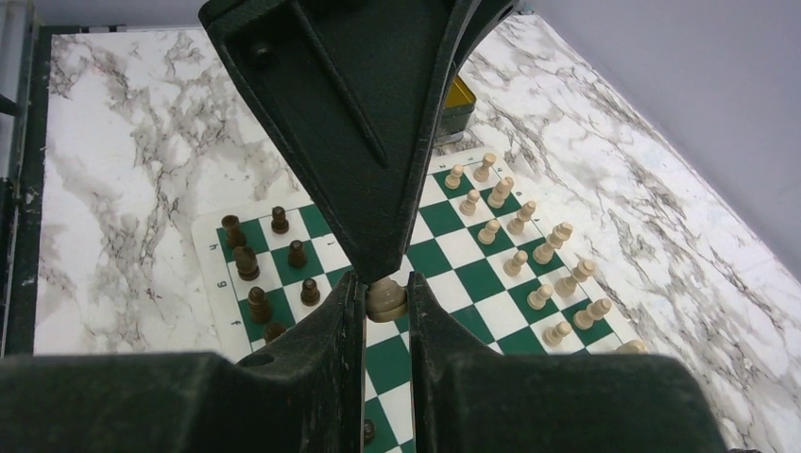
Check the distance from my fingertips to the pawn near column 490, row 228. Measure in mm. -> Approximately 257 millimetres
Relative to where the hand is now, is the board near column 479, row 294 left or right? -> Right
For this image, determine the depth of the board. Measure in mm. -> Approximately 370 millimetres
